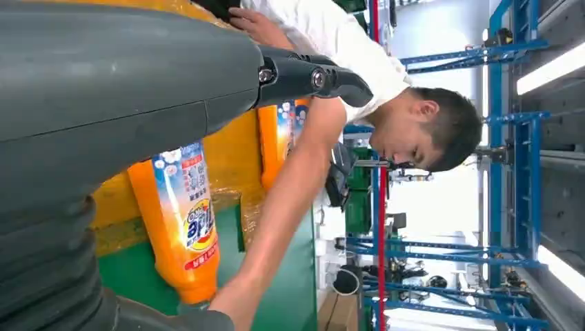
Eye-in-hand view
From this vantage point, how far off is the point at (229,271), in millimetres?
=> 535 mm.
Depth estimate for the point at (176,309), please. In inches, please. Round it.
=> About 16 in from the camera.
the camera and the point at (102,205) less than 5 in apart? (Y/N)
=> N
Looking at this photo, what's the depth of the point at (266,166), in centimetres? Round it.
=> I'd say 60 cm.
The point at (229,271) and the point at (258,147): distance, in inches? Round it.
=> It's about 10 in.
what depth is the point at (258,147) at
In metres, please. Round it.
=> 0.62 m or so.
